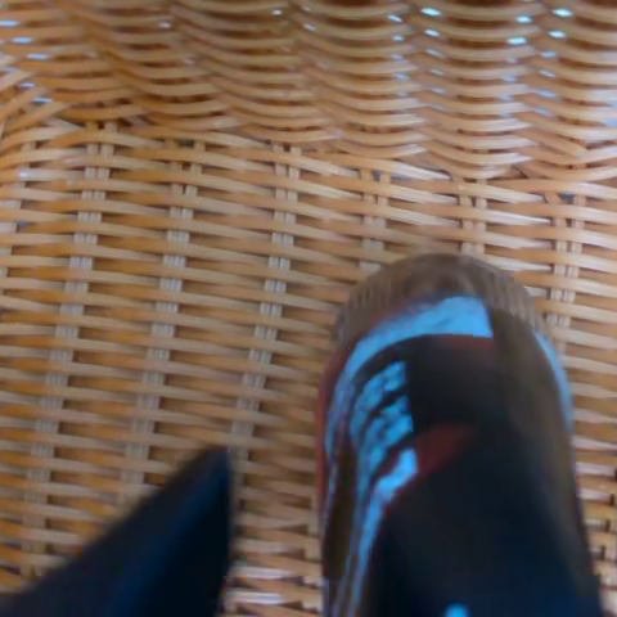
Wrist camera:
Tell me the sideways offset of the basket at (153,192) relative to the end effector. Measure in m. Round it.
Left 0.06 meters
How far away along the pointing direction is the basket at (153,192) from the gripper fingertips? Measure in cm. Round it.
~9 centimeters
